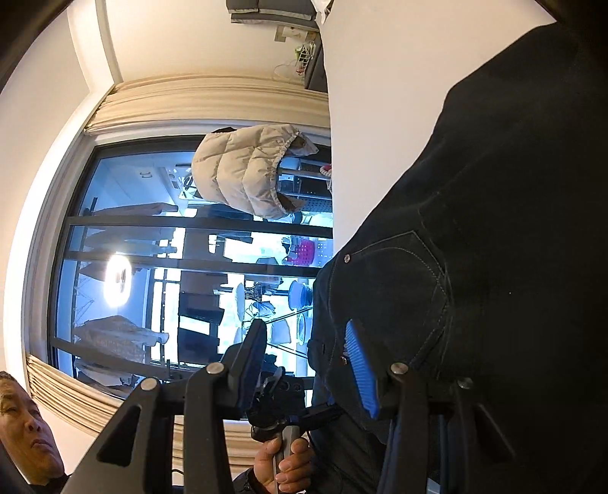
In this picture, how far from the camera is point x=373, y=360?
about 8.2 centimeters
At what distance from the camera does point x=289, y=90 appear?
about 142.7 centimeters
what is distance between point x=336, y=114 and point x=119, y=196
about 288.3 centimeters
